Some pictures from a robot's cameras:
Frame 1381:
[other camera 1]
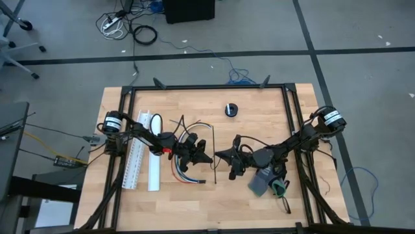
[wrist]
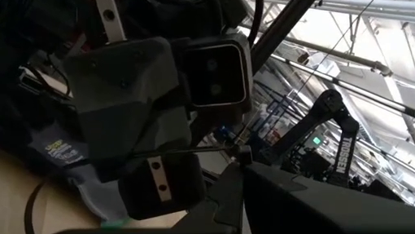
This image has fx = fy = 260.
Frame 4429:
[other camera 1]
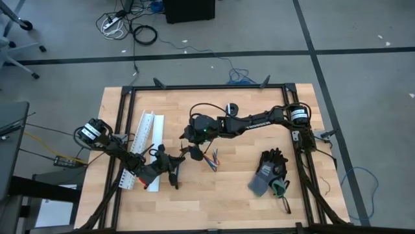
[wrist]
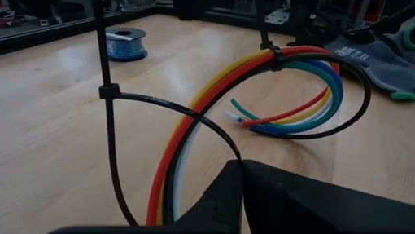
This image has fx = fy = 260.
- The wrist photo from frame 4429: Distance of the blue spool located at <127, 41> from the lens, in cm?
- 38 cm
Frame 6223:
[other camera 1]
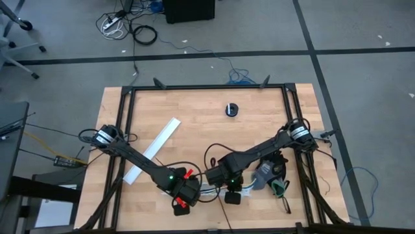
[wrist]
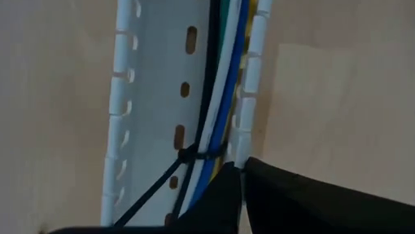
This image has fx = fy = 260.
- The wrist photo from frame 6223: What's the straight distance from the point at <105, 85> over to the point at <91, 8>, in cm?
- 4 cm
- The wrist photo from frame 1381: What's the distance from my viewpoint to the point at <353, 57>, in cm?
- 373 cm
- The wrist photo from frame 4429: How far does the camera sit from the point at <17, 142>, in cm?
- 23 cm
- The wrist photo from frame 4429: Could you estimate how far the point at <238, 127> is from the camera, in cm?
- 26 cm
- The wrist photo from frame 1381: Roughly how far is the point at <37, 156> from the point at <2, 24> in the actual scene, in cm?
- 23 cm
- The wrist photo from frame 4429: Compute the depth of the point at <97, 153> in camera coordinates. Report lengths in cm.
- 22 cm
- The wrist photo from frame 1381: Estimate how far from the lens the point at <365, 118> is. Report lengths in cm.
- 454 cm
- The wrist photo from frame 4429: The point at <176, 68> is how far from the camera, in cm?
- 39 cm
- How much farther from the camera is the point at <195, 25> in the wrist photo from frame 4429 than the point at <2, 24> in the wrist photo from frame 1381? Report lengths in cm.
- 22 cm
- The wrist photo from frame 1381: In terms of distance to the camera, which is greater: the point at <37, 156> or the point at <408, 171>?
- The point at <408, 171>
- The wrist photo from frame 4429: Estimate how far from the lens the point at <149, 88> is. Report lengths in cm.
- 33 cm
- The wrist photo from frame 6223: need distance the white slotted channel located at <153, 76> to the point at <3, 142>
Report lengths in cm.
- 8 cm
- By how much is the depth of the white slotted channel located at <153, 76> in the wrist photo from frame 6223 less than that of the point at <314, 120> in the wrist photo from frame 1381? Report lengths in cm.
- 59 cm
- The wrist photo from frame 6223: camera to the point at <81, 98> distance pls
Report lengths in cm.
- 14 cm
